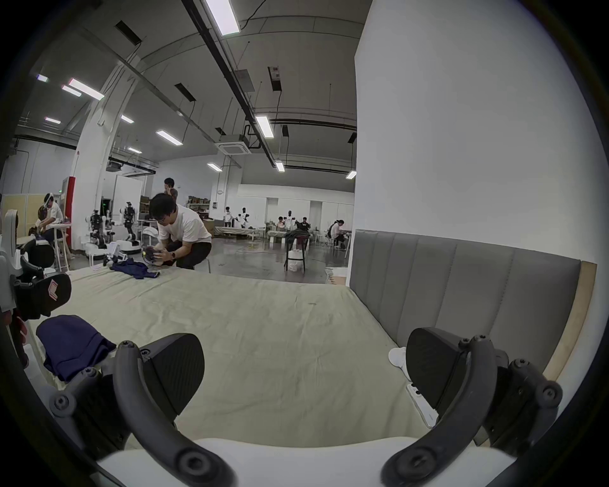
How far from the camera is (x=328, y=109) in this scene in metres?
5.064

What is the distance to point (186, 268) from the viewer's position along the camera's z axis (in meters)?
1.278

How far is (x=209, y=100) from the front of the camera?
14.695 feet

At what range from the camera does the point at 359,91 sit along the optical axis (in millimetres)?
1351

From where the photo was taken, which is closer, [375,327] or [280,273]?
[375,327]

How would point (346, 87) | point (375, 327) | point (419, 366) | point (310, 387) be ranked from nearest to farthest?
point (419, 366) < point (310, 387) < point (375, 327) < point (346, 87)

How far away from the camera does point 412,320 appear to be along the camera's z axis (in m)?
0.451

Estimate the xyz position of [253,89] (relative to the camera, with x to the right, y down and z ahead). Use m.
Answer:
(-1.638, -4.932, 4.230)

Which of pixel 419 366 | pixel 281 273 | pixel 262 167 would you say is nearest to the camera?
pixel 419 366

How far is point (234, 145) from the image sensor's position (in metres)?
5.003

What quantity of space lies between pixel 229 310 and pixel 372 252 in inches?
27.14

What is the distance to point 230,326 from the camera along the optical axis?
0.563 metres

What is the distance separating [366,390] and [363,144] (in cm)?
159.2

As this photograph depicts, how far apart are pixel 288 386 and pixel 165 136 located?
666.3 cm

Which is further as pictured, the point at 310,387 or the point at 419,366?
the point at 310,387

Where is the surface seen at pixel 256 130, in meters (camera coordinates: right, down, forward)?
(-1.424, -3.381, 4.587)

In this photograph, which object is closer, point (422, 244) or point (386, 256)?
point (422, 244)

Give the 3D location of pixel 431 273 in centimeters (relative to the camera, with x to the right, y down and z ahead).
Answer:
(34.2, 8.0, 40.5)

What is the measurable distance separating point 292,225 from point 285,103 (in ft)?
15.899

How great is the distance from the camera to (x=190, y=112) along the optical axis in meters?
4.785

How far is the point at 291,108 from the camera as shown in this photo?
5.038 metres

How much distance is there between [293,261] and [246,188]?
5.616 meters

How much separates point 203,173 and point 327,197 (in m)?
6.096
